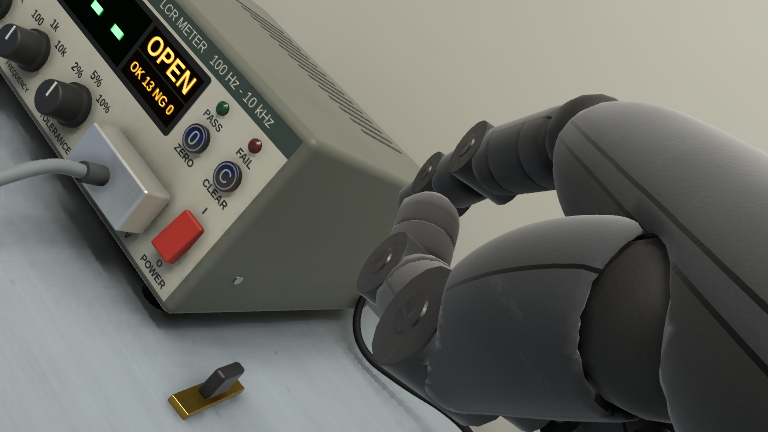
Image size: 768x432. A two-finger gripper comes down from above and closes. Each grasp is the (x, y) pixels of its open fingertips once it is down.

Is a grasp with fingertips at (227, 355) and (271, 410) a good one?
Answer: No

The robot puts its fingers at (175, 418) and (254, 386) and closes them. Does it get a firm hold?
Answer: Yes

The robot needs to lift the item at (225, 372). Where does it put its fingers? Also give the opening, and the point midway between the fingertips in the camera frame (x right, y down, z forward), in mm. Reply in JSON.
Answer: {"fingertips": [[193, 368], [232, 415]], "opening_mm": 30, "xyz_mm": [-82, 84, 308]}

